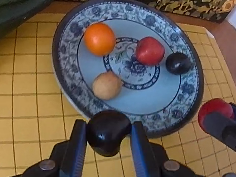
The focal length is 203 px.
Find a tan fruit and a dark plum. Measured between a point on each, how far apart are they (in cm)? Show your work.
Tan fruit: pixel (107, 84), depth: about 17.9 cm
Dark plum: pixel (108, 135), depth: about 11.0 cm
Offset across the image: about 2.5 cm
Depth offset = 17.9 - 11.0 = 6.9 cm
Distance = sqrt(offset across the image^2 + depth offset^2) = sqrt(2.5^2 + 6.9^2) = 7.3 cm
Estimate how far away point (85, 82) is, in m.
0.196
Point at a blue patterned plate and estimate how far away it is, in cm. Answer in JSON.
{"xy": [69, 34], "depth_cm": 21.2}
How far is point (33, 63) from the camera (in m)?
0.197
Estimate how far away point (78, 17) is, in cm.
22.3
